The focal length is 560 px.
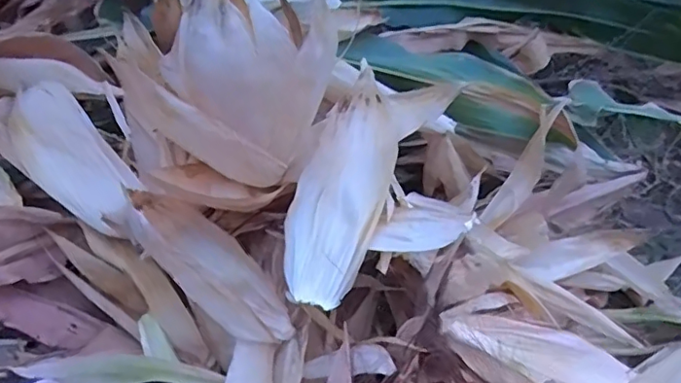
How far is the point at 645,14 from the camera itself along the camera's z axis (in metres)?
0.91

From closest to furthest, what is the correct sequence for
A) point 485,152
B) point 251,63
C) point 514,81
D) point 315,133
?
point 251,63 → point 315,133 → point 514,81 → point 485,152

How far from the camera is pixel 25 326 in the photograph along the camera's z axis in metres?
0.60

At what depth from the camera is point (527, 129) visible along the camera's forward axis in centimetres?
71.3

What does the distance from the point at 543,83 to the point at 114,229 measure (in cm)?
75.8

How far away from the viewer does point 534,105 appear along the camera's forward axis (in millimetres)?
683

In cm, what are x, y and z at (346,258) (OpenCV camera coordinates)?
(0.6, 6.1, 51.8)

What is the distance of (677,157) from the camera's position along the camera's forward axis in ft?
3.81

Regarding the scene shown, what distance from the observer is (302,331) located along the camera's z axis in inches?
23.53

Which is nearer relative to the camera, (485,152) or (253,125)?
(253,125)

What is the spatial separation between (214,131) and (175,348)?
256mm

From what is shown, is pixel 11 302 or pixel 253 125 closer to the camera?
pixel 253 125

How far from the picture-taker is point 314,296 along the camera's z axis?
0.51 meters

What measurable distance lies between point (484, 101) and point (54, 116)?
1.635 feet

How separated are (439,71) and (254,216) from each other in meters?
0.31

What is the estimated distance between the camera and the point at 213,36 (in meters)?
0.46

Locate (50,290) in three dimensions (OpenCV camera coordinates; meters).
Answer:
(-0.319, 0.109, 0.618)

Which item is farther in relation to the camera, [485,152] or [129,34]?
[485,152]

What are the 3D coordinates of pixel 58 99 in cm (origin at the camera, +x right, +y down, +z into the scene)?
(-29.0, -9.5, 57.9)

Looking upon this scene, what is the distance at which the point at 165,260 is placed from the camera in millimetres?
503

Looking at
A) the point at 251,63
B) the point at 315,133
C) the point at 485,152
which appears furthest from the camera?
the point at 485,152

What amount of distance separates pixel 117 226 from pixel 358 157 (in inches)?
9.58

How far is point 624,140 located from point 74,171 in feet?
3.19
